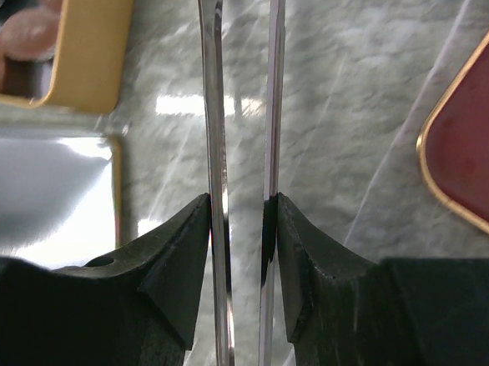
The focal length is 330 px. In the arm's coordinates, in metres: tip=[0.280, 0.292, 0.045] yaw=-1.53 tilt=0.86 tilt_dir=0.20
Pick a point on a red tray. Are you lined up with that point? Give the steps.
Red tray: at (466, 145)
Where the gripper would land if lowered vertically: (255, 195)
Offset right in the picture ~ 0.107 m
Offset up in the picture ~ 0.028 m
Picture right, in the arm's axes = (cos(yaw), sin(yaw)) = (cos(-1.53), sin(-1.53)) = (0.041, -0.999)
Picture up, in the arm's axes = (-sin(yaw), cos(yaw)) = (0.999, 0.041)
Move = offset right * picture right + offset up * picture up = 0.107 * (0.041, -0.999) + 0.028 * (0.999, 0.041) = (0.032, -0.106) m
Goal = tip + move = (0.280, 0.292) + (0.032, -0.106) = (0.312, 0.186) m
Distance to move = sqrt(0.032**2 + (-0.106)**2) = 0.111 m
Lined up (within 0.02 m)? 0.111 >= 0.02, so no
